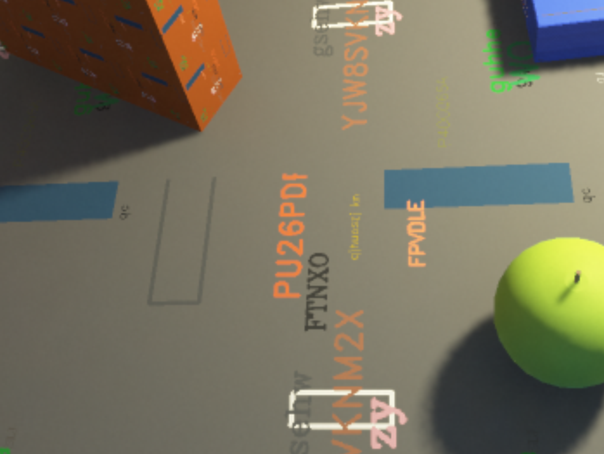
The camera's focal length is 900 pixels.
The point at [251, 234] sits 57.7 cm from the camera.
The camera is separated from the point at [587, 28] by 58.1 cm.
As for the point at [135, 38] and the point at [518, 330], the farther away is the point at [135, 38].
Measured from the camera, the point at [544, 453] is 48.2 cm away.
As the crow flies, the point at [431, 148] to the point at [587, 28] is 12.7 cm.
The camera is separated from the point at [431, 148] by 58.9 cm.
